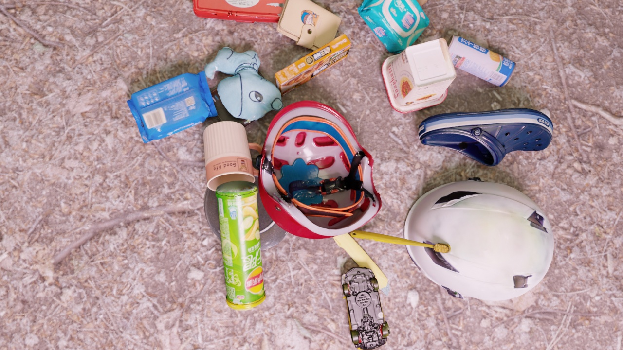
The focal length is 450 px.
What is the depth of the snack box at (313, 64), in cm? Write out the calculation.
Edge pixels: (276, 85), (350, 42)
Real span across the view ≈ 16.3 cm
Span in pixels = √((350 − 276)² + (85 − 42)²) = 86 px
Depth = focal length × real span / span in pixels = 450 × 16.3 / 86 = 85.3 cm
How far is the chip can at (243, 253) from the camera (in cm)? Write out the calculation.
Edge pixels: (235, 180), (245, 309)
Real span across the view ≈ 22.5 cm
Span in pixels = √((245 − 235)² + (309 − 180)²) = 129 px
Depth = focal length × real span / span in pixels = 450 × 22.5 / 129 = 78.5 cm
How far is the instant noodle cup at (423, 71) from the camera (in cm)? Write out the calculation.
Edge pixels: (385, 87), (454, 67)
Real span across the view ≈ 13.3 cm
Span in pixels = √((454 − 385)² + (87 − 67)²) = 72 px
Depth = focal length × real span / span in pixels = 450 × 13.3 / 72 = 83.1 cm
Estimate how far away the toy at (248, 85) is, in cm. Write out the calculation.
Edge pixels: (221, 48), (263, 116)
Real span across the view ≈ 14.9 cm
Span in pixels = √((263 − 221)² + (116 − 48)²) = 80 px
Depth = focal length × real span / span in pixels = 450 × 14.9 / 80 = 83.8 cm
